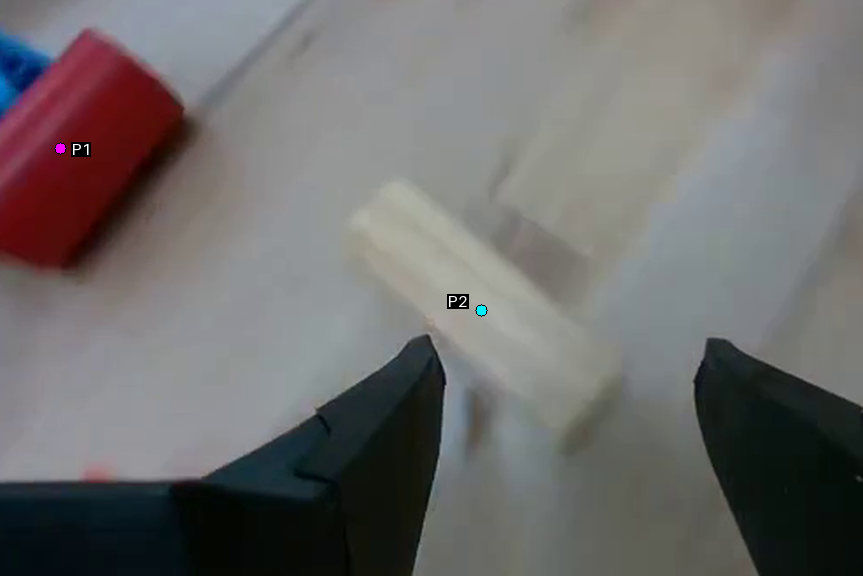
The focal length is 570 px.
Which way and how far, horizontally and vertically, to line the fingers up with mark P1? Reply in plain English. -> 12.1 cm to the left and 3.7 cm up in the end effector's frame.
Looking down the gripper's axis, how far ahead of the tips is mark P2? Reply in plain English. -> 3.2 cm forward.
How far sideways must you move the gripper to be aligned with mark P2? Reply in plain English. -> Something like 1.8 cm to the left.
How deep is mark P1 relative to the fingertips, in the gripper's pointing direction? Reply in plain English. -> Approximately 4.1 cm.
